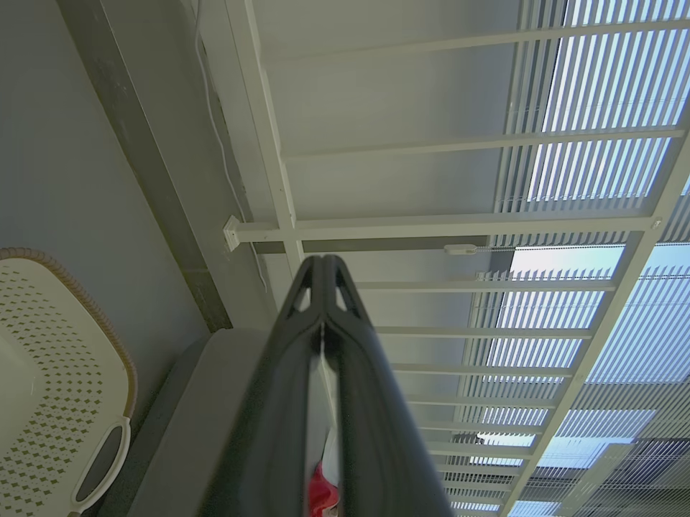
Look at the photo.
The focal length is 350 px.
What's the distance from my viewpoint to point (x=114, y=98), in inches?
About 21.6 inches from the camera.
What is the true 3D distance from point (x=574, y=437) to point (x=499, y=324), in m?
Approximately 0.951 metres.
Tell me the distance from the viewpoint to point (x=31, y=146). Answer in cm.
Somewhere near 43.5 centimetres.
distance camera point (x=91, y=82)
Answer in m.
Somewhere near 0.530 metres.
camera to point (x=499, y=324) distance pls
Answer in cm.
It's about 118.9 centimetres away.
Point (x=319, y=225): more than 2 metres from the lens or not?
No
